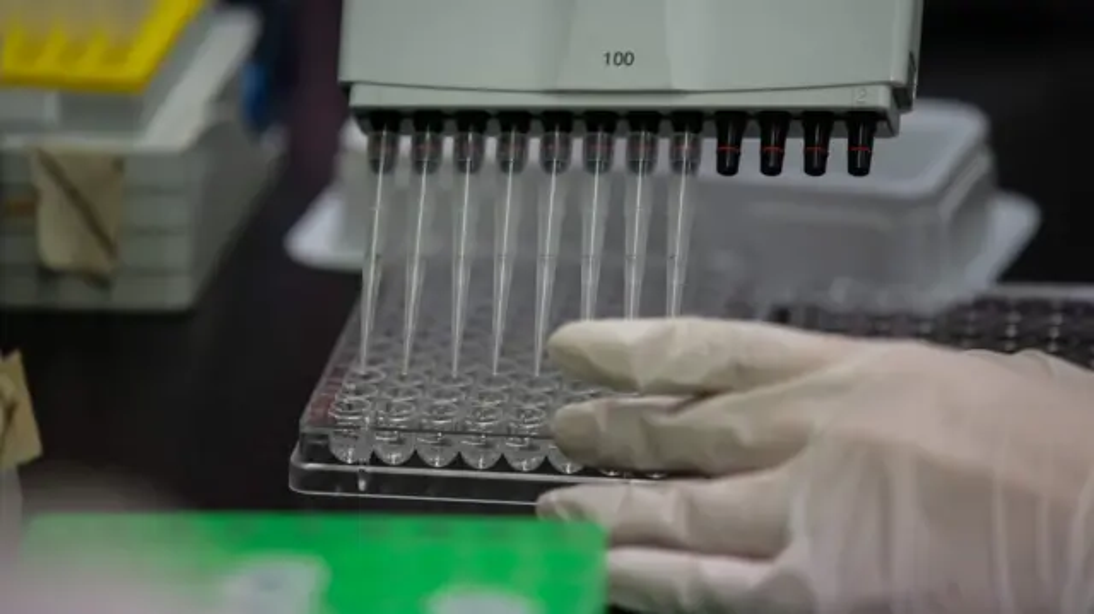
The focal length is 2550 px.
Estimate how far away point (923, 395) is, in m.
0.475
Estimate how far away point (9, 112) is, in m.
0.616
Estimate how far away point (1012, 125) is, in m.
0.768
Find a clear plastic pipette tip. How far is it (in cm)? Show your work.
Pixel: (419, 231)
Endpoints: (405, 371), (428, 130)
Size in pixels = √((428 - 405)² + (371 - 130)²) = 242 px
Physical size ≈ 5.1 cm
Depth = focal length × physical size / size in pixels = 2550 × 5.1 / 242 = 53.7 cm
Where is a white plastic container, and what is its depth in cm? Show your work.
Pixel: (787, 214)
Endpoints: (310, 214), (1038, 219)
Size in pixels = √((1038 - 310)² + (219 - 214)²) = 728 px
Physical size ≈ 18.2 cm
Depth = focal length × physical size / size in pixels = 2550 × 18.2 / 728 = 63.8 cm
